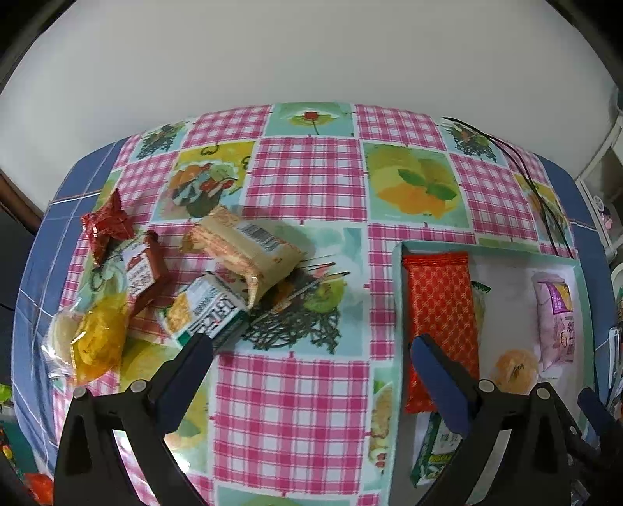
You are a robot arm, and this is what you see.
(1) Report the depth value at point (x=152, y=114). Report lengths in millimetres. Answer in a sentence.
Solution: That's 296 mm.
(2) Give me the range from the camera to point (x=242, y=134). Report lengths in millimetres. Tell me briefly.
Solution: Somewhere near 271 mm.
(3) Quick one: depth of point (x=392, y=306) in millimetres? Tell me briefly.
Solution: 189 mm from the camera.
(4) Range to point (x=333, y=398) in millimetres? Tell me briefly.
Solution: Around 163 mm.
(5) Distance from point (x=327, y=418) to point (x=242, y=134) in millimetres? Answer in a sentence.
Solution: That's roughly 328 mm.
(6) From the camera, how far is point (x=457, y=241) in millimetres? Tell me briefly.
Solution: Around 207 mm.
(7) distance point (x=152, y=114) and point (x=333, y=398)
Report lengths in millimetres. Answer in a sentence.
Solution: They're about 506 mm apart.
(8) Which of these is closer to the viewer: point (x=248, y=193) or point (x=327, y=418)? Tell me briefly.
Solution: point (x=327, y=418)
